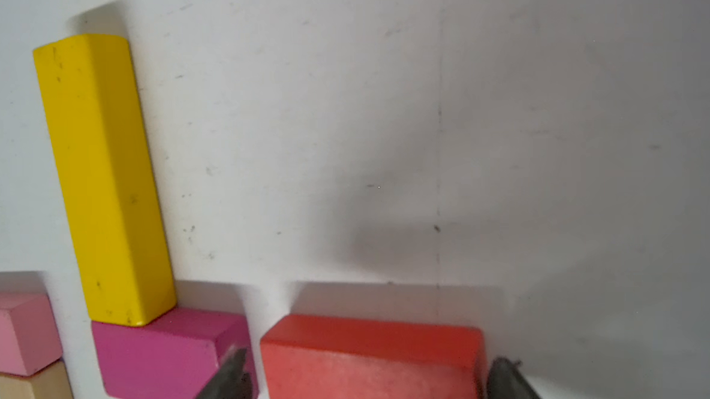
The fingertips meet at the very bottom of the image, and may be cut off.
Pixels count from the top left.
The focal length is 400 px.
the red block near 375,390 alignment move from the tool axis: 0.0 cm to the left; 0.6 cm down
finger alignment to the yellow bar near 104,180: 8.7 cm to the left; 2.2 cm up
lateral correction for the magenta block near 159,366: left
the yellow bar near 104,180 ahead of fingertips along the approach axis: 5.0 cm
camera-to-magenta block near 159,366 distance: 13.5 cm
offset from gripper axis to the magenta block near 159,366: 7.1 cm to the left; 3.3 cm down
